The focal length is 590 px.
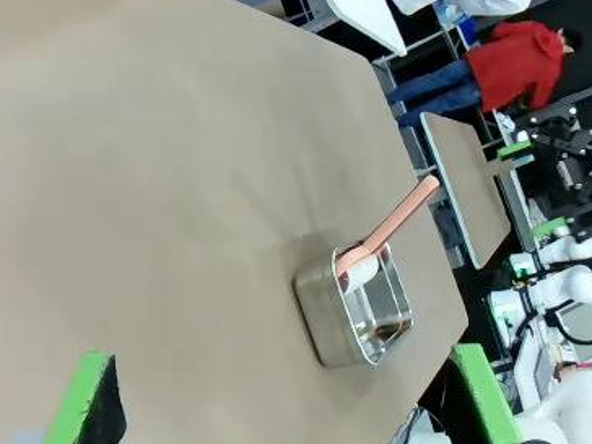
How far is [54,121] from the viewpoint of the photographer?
39.3 centimetres

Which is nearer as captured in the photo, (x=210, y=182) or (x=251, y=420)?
(x=251, y=420)

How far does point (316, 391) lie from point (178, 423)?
0.206m

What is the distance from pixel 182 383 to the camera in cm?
42.2

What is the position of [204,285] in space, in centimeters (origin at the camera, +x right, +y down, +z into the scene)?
(-7.6, 5.3, 48.3)

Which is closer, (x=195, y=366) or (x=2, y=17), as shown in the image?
(x=2, y=17)

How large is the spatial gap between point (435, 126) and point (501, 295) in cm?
68.5

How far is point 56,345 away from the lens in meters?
0.335

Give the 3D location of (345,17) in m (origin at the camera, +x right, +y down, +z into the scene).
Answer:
(0.110, -0.444, 1.229)

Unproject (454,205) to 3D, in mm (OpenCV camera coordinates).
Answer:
(562, -55, 2043)

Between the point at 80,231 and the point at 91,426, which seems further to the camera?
the point at 80,231

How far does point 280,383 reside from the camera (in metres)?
0.529

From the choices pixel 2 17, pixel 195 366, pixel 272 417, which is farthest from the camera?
pixel 272 417

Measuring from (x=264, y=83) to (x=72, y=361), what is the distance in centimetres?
46.2

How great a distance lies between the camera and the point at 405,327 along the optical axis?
0.703 meters

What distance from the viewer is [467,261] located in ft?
6.724

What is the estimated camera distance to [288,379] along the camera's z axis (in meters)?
0.541

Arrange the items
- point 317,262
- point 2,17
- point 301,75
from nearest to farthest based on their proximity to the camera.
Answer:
point 2,17 < point 317,262 < point 301,75

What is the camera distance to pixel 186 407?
1.365 feet

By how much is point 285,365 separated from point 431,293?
0.529 metres

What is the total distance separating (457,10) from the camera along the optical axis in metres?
2.030

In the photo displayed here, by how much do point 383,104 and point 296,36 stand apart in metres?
0.332

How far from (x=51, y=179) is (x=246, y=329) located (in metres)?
0.221
